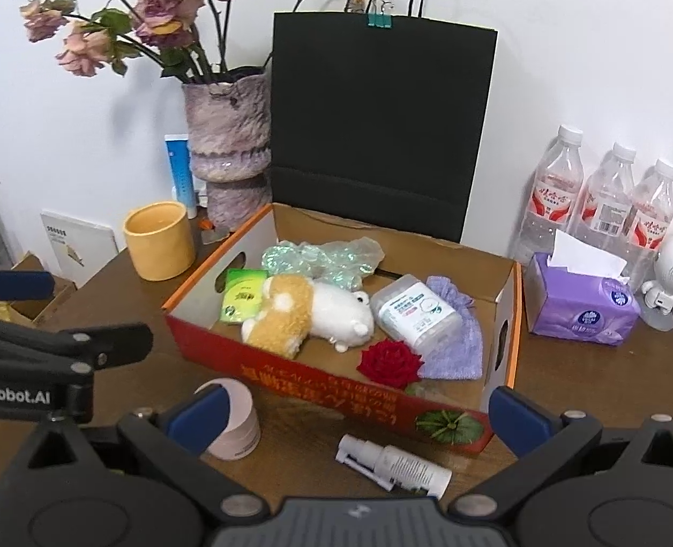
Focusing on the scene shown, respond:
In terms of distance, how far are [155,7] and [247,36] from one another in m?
0.223

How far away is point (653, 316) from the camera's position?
453 millimetres

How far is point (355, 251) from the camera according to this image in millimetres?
483

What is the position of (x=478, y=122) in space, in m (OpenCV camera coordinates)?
(0.145, -0.159, 0.375)

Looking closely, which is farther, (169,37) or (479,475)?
(169,37)

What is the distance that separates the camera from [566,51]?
0.382 metres

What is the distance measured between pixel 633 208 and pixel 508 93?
8.89 inches

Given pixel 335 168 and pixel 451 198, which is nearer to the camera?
pixel 451 198

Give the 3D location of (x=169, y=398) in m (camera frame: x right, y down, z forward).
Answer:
(-0.173, 0.125, 0.370)

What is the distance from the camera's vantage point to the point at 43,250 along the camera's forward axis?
1185 millimetres

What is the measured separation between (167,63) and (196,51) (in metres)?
0.066

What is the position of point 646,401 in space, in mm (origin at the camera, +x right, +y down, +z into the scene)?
(367, 149, 349)

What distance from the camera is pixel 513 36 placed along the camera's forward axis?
40.1 cm

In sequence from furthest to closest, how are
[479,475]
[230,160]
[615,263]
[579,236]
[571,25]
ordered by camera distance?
[230,160], [579,236], [615,263], [571,25], [479,475]

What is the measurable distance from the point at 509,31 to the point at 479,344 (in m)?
0.386

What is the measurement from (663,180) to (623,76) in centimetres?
14.5

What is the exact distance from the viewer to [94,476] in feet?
0.180

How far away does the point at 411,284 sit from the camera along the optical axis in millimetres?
430

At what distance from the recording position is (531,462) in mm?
64

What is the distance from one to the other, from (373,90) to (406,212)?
0.150m

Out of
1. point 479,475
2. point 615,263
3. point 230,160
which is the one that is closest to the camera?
point 479,475

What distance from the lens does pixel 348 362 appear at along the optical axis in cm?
40.6

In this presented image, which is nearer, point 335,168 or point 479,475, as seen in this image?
point 479,475
